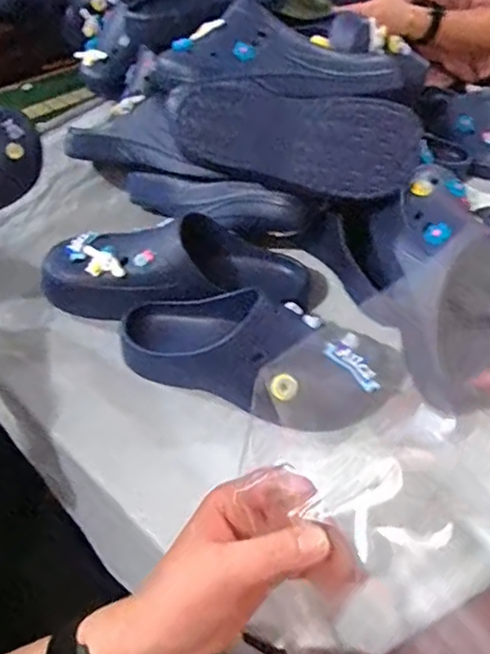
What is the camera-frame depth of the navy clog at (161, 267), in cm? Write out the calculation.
Edge pixels: (41, 290), (309, 269)
Physical span across the view ≈ 30.8 cm
Apparent span = sqrt((309 - 41)^2 + (290 - 269)^2) = 269 px
Focal length ≈ 610 px
Distance from the camera = focal length * physical span / apparent span = 610 * 30.8 / 269 = 69.8 cm
